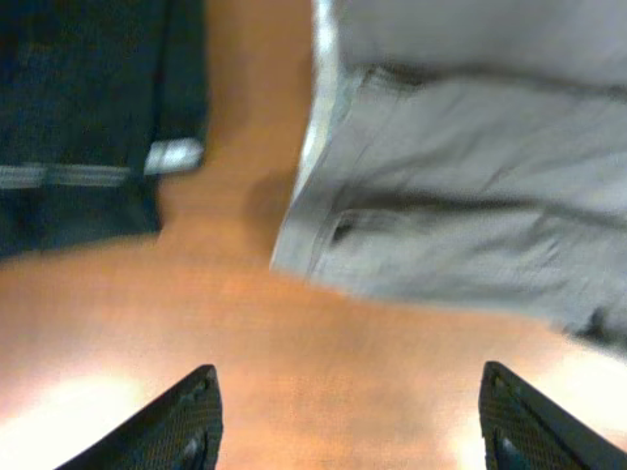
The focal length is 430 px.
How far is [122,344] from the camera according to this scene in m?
0.449

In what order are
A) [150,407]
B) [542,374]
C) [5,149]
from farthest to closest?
[542,374] → [5,149] → [150,407]

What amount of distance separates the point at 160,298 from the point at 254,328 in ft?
0.328

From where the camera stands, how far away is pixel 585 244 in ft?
1.311

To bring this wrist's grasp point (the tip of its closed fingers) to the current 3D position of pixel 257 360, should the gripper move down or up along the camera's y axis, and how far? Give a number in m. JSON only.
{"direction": "down", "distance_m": 0.096}

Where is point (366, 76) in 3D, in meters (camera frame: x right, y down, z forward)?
(0.052, -0.155, 0.411)

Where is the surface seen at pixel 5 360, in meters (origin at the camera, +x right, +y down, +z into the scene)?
(-0.308, 0.127, 0.454)

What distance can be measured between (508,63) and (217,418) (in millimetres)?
452

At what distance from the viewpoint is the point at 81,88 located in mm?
389

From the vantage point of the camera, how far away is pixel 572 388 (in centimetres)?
42.6

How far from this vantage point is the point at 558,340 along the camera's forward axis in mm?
427

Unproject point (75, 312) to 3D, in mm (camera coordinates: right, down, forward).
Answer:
(-240, 79, 451)

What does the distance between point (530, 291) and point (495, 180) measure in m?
0.117

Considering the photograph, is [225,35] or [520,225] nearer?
[520,225]

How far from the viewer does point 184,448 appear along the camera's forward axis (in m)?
0.080

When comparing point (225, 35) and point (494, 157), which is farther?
point (225, 35)

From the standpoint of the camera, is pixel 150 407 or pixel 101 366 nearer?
pixel 150 407

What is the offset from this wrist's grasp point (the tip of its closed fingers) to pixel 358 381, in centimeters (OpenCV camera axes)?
(3.9, 11.9, 34.3)

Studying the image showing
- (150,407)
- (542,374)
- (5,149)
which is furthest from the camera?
(542,374)

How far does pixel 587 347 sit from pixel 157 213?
47.1 cm

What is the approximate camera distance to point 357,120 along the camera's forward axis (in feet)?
1.360

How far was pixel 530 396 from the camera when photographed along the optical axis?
71 millimetres

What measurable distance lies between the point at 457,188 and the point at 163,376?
0.353 metres

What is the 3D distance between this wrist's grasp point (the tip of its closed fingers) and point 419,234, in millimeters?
325

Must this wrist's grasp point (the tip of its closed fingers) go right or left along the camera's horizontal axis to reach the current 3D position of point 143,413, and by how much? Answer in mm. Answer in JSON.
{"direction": "left", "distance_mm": 37}

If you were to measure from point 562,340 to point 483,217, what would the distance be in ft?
0.538

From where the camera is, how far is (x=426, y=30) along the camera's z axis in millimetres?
421
